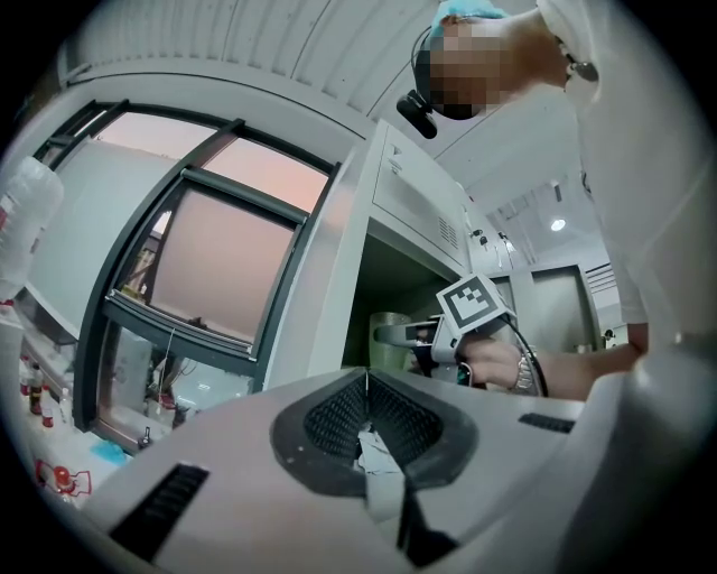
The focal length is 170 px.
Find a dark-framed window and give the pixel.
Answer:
(192,259)

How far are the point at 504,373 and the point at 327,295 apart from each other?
225 millimetres

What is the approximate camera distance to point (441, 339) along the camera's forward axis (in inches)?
7.61

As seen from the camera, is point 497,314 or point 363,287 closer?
point 497,314

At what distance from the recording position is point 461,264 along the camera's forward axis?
0.348 m

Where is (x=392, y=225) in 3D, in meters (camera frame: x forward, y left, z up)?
(0.254, -0.050, 0.093)

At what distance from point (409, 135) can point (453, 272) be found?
1565mm

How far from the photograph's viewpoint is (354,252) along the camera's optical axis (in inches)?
7.79

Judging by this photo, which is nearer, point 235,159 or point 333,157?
point 235,159

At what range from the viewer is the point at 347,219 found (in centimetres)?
20.9

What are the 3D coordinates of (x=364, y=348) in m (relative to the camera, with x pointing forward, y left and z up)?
(0.585, -0.015, -0.225)

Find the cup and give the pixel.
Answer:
(385,358)

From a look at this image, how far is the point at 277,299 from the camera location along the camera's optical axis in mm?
750

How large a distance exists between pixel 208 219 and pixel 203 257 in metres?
0.230

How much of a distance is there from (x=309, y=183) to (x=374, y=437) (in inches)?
57.94

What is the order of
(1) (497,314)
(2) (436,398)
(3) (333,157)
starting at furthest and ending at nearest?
(3) (333,157) → (1) (497,314) → (2) (436,398)

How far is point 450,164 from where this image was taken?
4.315ft

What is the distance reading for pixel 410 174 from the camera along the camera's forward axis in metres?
0.350

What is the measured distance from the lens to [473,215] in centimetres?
52.6
